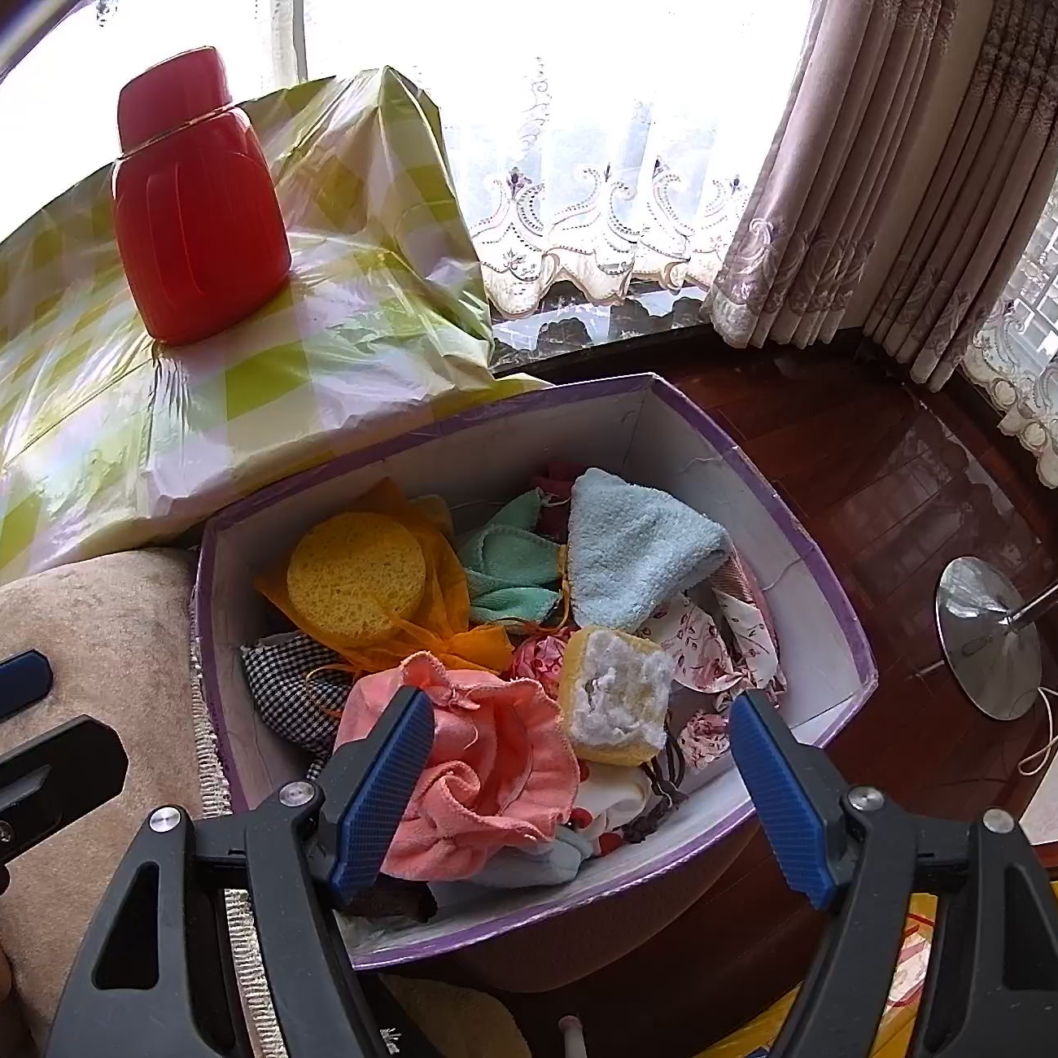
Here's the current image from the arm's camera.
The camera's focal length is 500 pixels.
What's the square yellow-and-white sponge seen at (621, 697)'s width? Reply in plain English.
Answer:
The width across the square yellow-and-white sponge seen at (621, 697) works out to 2 in.
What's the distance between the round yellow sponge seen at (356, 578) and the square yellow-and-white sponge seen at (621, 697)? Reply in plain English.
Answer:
Straight-line distance, the round yellow sponge seen at (356, 578) to the square yellow-and-white sponge seen at (621, 697): 6 in.
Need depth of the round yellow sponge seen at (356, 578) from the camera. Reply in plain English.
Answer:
In this image, the depth of the round yellow sponge seen at (356, 578) is roughly 10 in.
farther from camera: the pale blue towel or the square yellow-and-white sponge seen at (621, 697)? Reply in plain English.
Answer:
Of the pale blue towel and the square yellow-and-white sponge seen at (621, 697), the camera is farther from the pale blue towel.
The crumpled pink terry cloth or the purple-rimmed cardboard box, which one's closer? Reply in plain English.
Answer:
Weighing the purple-rimmed cardboard box against the crumpled pink terry cloth for camera distance, the nearer is the crumpled pink terry cloth.
